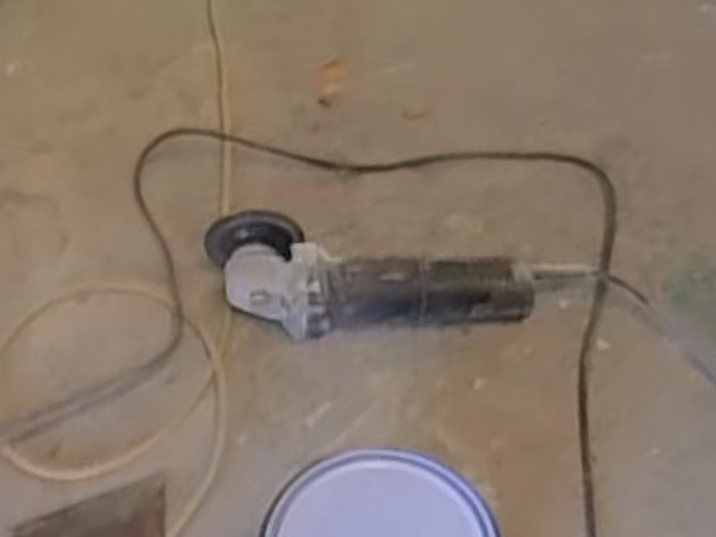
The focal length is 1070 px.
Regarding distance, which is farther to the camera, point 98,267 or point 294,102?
point 294,102

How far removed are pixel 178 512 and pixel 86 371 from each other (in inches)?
6.74

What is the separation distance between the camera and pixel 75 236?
105.8 cm

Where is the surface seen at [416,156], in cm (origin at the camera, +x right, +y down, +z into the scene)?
(6.1, -11.7, 113.5)

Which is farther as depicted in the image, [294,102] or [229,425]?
[294,102]

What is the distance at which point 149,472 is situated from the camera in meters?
0.88

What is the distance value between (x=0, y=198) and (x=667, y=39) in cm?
77.8

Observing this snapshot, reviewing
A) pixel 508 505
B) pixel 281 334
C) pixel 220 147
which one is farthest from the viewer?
pixel 220 147

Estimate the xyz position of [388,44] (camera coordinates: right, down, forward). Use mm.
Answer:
(36, -263, 1269)

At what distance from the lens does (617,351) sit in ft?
3.19

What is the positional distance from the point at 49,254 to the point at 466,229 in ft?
1.34

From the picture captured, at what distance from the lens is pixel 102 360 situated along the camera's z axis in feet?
3.12

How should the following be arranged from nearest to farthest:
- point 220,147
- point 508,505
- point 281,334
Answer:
point 508,505 < point 281,334 < point 220,147

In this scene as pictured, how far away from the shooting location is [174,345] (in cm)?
96.3

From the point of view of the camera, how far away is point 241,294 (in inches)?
37.77

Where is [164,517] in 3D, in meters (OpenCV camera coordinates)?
(-0.155, 0.200, 0.848)

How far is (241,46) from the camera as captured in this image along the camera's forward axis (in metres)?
1.25

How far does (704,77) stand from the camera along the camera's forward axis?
47.80 inches

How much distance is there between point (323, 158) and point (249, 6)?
280 mm

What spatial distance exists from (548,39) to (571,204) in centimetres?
28.1

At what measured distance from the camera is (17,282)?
1014mm

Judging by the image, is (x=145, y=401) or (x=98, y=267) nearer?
(x=145, y=401)

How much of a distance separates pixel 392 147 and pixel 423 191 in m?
0.07
